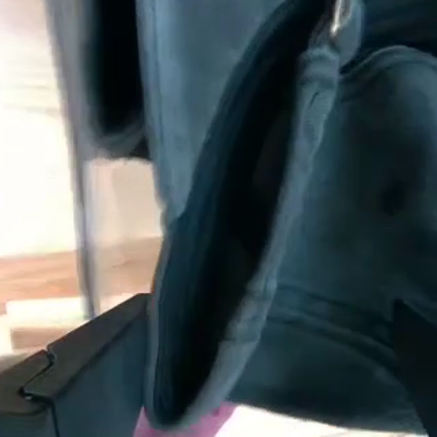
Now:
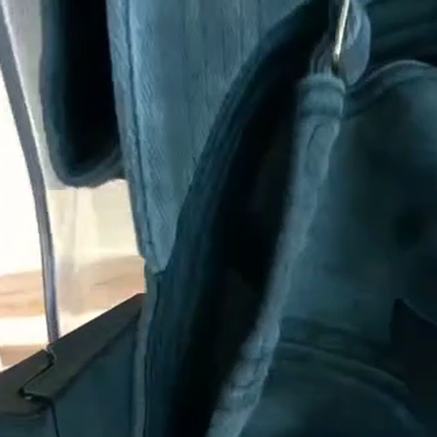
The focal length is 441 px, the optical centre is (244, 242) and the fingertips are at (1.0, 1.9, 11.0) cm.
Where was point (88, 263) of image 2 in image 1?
[109, 245]
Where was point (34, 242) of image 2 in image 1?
[66, 216]
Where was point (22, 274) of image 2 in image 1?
[41, 254]
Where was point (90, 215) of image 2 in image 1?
[112, 195]
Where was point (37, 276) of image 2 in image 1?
[56, 257]
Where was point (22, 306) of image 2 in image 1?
[37, 287]
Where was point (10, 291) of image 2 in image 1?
[28, 272]
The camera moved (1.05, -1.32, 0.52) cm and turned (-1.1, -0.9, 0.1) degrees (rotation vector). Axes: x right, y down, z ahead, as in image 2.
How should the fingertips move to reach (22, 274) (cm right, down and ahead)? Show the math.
Match in image 1: (41, 254)
Lens distortion: small
Without the rotation = (41, 254) rotated by (1.1, 0.9, -0.1) degrees = (49, 246)
Disparity in y = 246 - 274 = -28 px
Pixels from centre = 246 - 242 = 4 px
Depth = (focal length * move down - pixels from centre * move ahead) / disparity = (441 * (-1.32) - 4 * 0.52) / (-28) = (-582.12 - 2.08) / (-28) = -584.2 / (-28) = 20.9 cm
Right of the camera = (x - centre x) * depth / focal length = (22 - 244) * 20.9 / 441 = -10.5 cm
Down from the camera = (y - centre y) * depth / focal length = (274 - 242) * 20.9 / 441 = 1.5 cm
From the fingertips = (right, down, depth) - fingertips = (-10.5, 1.5, 20.9) - (1.0, 1.9, 11.0) = (-11.5, -0.4, 9.9) cm
Between the fingers? no
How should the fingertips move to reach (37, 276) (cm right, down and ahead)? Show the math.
Match in image 1: (56, 257)
Lens distortion: small
Without the rotation = (56, 257) rotated by (1.1, 0.9, -0.1) degrees = (64, 249)
Disparity in x = 64 - 37 = 27 px
Pixels from centre = 64 - 244 = -180 px
Depth = (focal length * move right - pixels from centre * move ahead) / disparity = (441 * 1.05 - (-180) * 0.52) / 27 = (463.05 - (-93.6)) / 27 = 556.65 / 27 = 20.6 cm
Right of the camera = (x - centre x) * depth / focal length = (37 - 244) * 20.6 / 441 = -9.7 cm
Down from the camera = (y - centre y) * depth / focal length = (276 - 242) * 20.6 / 441 = 1.6 cm
From the fingertips = (right, down, depth) - fingertips = (-9.7, 1.6, 20.6) - (1.0, 1.9, 11.0) = (-10.7, -0.3, 9.6) cm
Between the fingers? no
